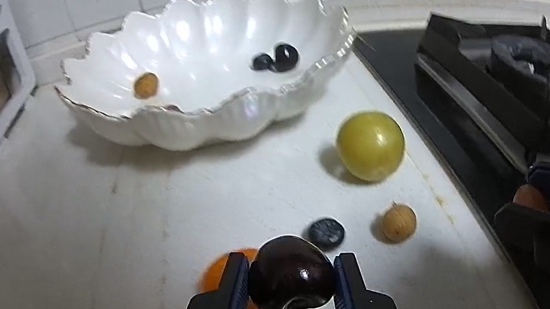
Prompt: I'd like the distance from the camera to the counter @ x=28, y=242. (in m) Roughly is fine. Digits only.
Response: 0.23

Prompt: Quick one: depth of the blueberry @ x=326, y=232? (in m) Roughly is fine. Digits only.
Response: 0.21

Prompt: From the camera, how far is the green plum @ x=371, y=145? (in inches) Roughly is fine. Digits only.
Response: 9

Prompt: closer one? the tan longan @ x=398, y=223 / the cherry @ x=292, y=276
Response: cherry

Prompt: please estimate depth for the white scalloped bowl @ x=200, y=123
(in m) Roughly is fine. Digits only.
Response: 0.24

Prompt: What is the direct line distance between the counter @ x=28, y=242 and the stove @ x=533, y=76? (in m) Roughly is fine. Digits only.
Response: 0.45

